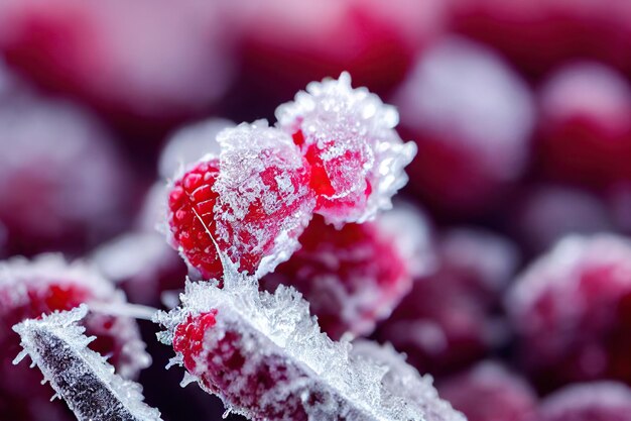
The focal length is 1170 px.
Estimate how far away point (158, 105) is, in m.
0.138
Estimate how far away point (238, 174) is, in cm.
9.0
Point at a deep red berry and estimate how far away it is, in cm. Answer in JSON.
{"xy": [454, 304], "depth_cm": 13.0}
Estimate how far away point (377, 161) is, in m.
0.093
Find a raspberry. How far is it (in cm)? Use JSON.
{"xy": [464, 127], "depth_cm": 14.0}
